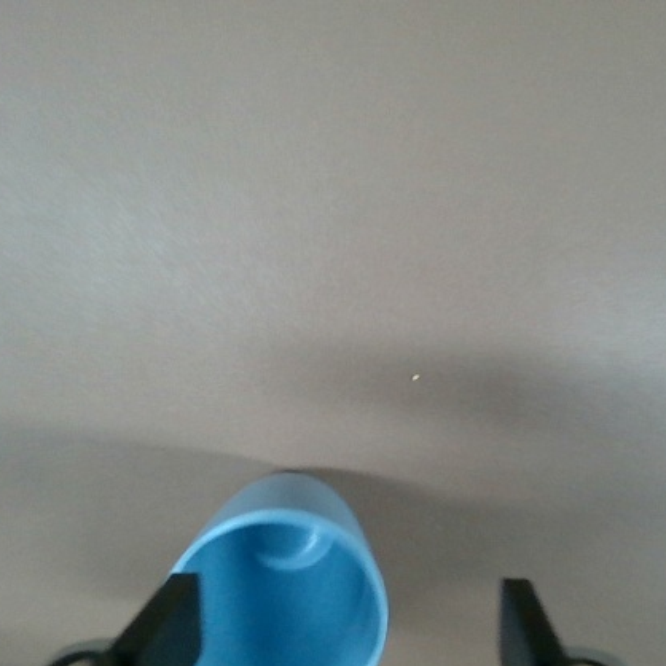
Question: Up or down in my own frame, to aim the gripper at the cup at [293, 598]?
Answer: down

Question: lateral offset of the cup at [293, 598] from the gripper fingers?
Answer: left 35mm

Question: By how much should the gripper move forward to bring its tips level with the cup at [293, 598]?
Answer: 125mm

